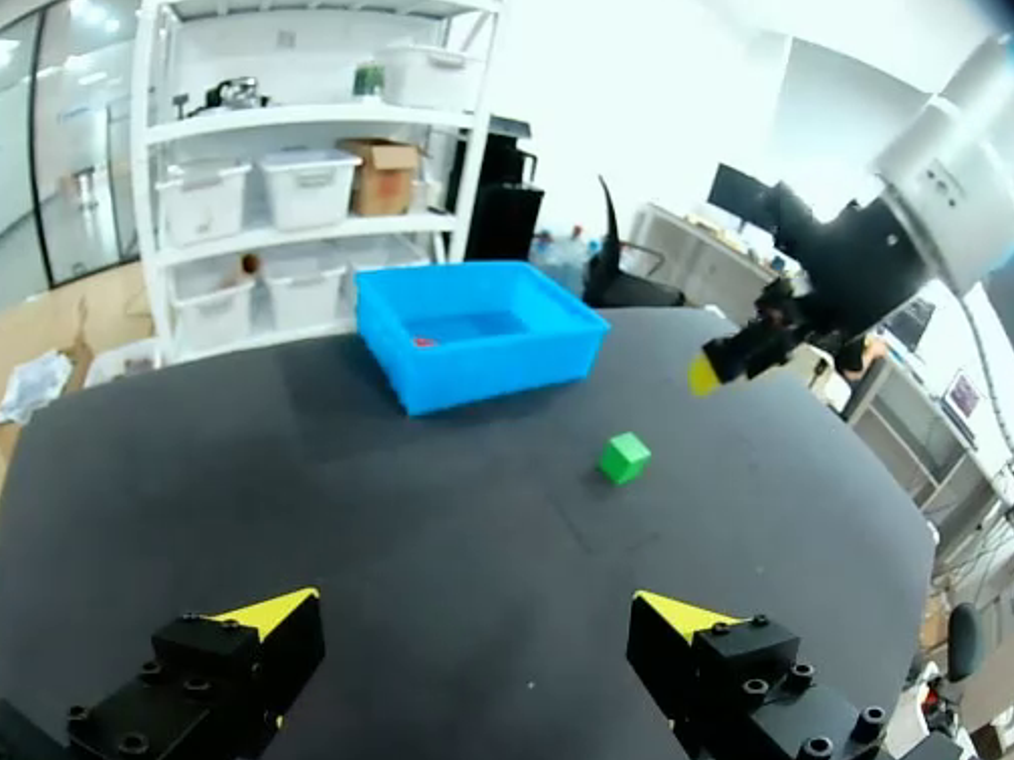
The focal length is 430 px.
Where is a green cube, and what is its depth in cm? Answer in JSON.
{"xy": [623, 458], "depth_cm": 34.8}
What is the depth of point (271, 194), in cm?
104.4
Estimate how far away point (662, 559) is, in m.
0.310
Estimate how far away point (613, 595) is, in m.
0.280
